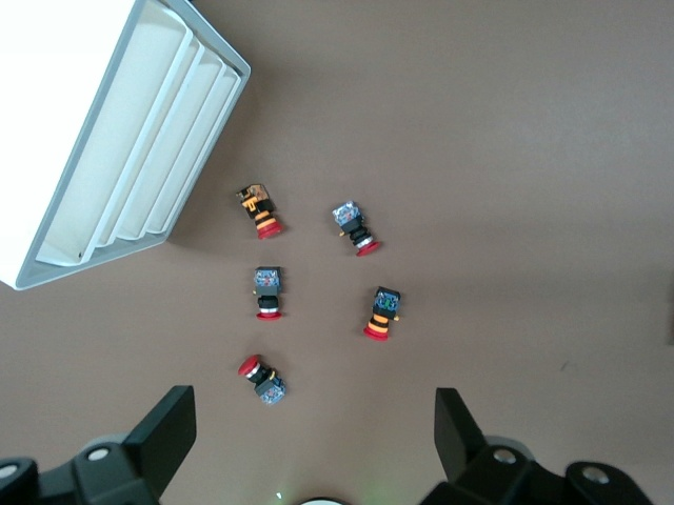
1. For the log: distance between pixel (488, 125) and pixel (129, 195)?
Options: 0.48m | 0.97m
0.48m
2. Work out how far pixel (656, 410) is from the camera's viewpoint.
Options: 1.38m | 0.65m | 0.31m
0.65m
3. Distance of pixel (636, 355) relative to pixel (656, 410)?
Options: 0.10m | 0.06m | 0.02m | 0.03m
0.10m
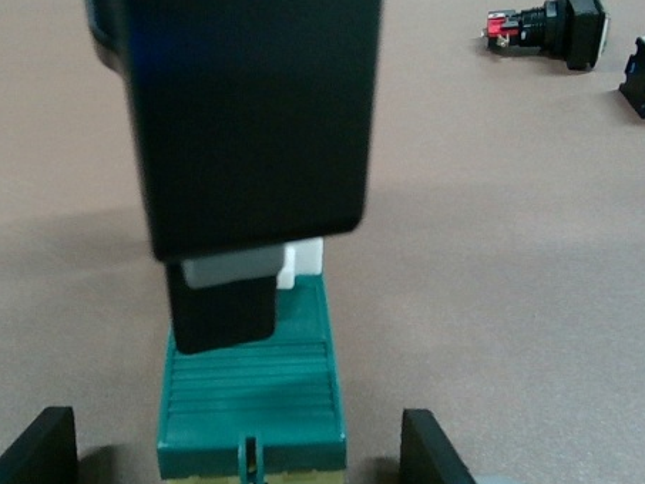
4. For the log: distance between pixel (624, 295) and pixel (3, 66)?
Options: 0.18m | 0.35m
0.35m
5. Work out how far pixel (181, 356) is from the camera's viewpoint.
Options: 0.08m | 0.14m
0.14m
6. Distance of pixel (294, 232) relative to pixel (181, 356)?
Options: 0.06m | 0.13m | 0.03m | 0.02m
0.06m
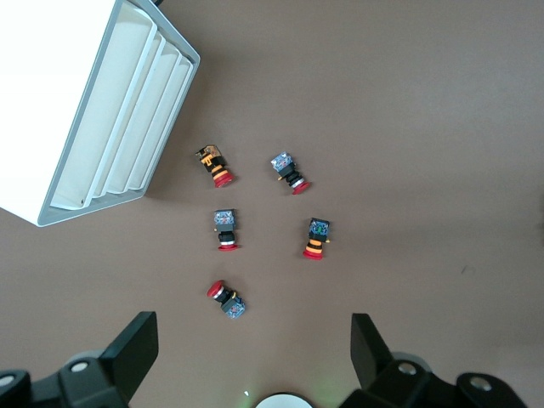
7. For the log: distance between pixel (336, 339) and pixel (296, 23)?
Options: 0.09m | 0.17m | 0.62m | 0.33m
0.62m
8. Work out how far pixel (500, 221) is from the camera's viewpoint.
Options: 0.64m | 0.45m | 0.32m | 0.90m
0.64m
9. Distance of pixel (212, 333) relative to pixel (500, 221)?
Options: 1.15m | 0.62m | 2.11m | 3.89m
0.62m
